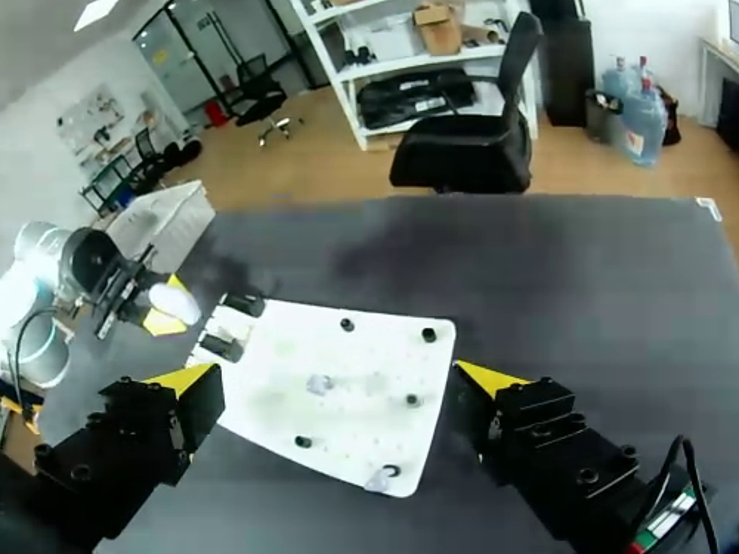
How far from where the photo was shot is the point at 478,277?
30.0 cm

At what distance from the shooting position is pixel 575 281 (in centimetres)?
25.8

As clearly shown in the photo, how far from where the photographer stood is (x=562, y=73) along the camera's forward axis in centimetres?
132.8

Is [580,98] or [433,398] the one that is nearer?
[433,398]

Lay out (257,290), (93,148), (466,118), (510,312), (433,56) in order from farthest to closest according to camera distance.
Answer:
(93,148) → (433,56) → (466,118) → (257,290) → (510,312)

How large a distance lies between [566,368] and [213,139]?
466.0 centimetres

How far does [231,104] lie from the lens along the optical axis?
2.74 metres

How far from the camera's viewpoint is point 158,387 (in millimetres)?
67

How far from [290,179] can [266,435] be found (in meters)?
2.13

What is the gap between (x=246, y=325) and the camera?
34.8 centimetres

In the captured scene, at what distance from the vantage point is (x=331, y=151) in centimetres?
221.8

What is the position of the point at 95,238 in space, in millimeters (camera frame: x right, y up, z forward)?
(-291, 37, 237)

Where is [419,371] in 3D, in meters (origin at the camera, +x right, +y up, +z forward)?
(0.043, -0.080, 0.256)

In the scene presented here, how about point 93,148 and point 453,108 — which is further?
point 93,148

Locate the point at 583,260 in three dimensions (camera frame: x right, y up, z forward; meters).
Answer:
(0.219, 0.013, 0.266)

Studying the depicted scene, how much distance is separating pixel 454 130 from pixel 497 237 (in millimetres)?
988

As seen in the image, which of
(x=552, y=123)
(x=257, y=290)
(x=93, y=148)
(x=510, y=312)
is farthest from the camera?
(x=93, y=148)

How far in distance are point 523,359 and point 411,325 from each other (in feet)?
0.35

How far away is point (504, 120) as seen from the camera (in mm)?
779

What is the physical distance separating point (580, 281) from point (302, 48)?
163.33 inches

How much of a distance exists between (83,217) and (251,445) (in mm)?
4252

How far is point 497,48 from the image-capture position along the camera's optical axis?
1212 millimetres

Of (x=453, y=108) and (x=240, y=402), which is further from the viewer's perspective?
(x=453, y=108)
